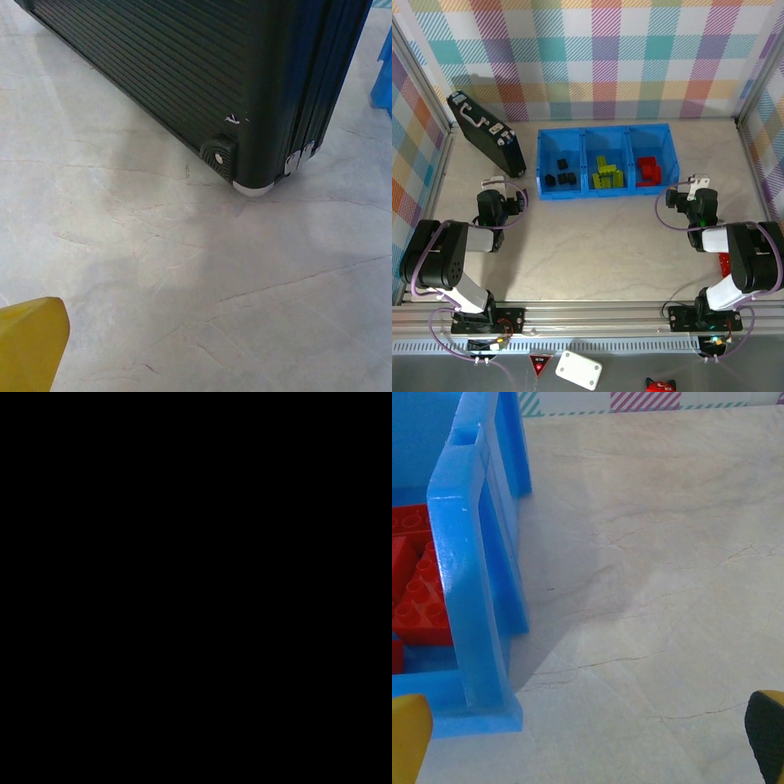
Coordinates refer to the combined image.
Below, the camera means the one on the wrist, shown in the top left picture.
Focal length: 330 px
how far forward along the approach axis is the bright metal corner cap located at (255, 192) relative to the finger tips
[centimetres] 8.4 cm
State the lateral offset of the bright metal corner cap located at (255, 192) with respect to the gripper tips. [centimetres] 1.3 cm right
